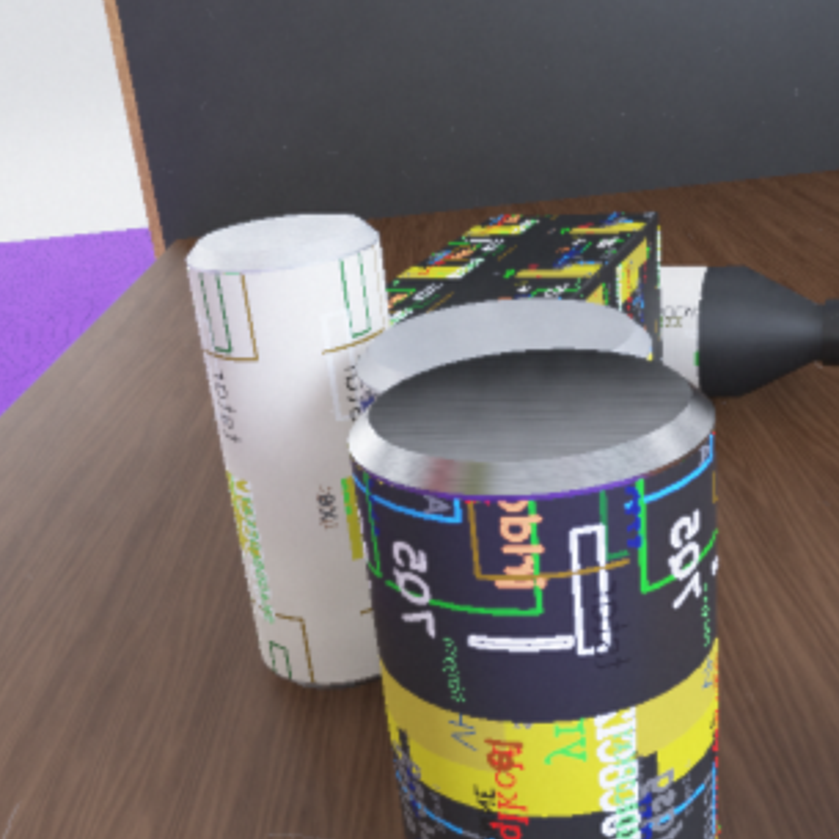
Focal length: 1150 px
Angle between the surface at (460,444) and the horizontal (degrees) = 0
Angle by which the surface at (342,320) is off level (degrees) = 90
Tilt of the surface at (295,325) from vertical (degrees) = 0
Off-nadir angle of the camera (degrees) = 70
